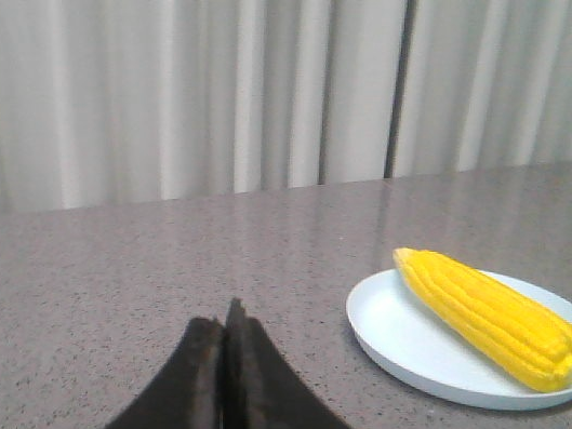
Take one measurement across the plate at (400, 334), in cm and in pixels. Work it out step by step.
Real size ≈ 15.0 cm
Edge pixels: (351, 293), (524, 410)
Size in the image = √((524 - 351)² + (410 - 293)²) = 209 px
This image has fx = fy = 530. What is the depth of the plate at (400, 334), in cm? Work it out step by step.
Depth = focal length · real size / size in the image = 530 · 15.0 / 209 = 38.0 cm
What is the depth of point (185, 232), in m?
0.64
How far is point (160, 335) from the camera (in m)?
0.43
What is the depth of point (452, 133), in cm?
85.7
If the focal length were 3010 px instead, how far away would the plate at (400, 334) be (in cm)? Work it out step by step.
Depth = focal length · real size / size in the image = 3010 · 15.0 / 209 = 216.0 cm
